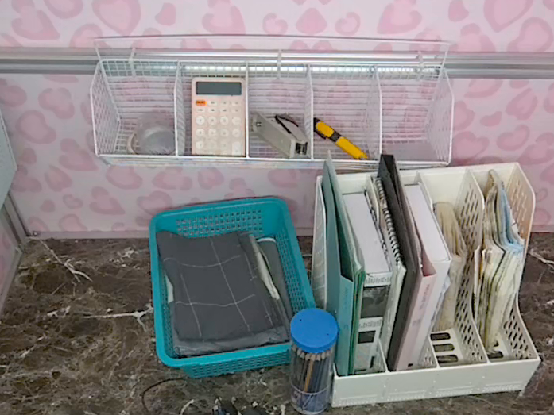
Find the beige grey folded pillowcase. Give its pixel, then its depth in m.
(268, 251), 1.156 m
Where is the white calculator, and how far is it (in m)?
(218, 106), 0.964 m
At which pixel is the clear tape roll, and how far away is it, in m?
(145, 141), 0.952 m
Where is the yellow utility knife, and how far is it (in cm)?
(327, 131), 100.4 cm
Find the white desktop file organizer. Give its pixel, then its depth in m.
(428, 276), 0.762 m
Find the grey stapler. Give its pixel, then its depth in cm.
(290, 144), 90.5 cm
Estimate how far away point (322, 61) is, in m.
0.958
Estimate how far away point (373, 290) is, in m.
0.853
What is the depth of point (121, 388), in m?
1.011
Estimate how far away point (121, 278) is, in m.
1.174
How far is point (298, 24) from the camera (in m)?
0.945
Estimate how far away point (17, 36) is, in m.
0.956
